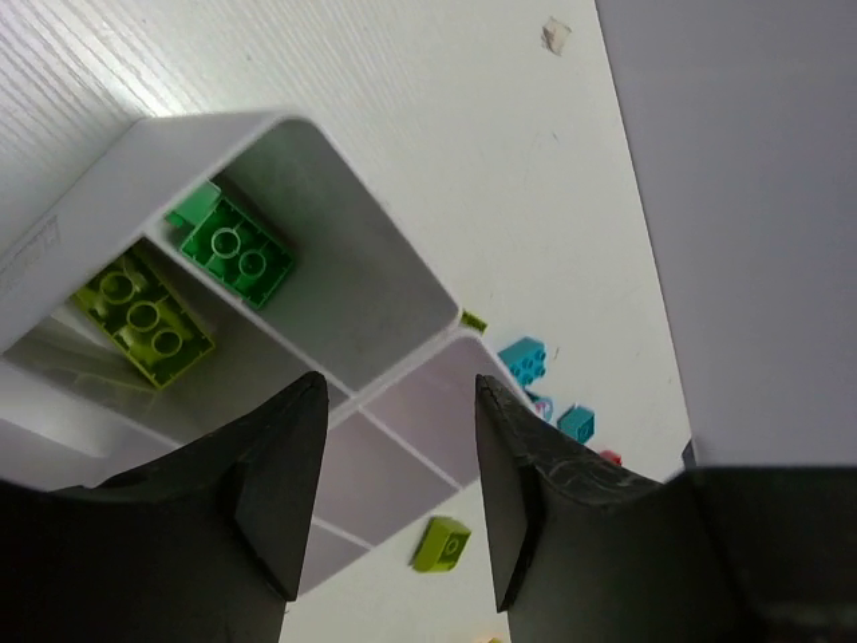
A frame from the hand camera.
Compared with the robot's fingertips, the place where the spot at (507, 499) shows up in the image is lower.
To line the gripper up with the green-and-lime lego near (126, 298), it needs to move 11.7 cm left.
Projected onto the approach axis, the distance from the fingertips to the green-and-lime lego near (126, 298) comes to 6.5 cm.
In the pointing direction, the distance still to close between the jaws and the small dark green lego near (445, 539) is 5.7 cm.
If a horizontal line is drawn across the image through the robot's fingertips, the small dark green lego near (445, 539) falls below it.
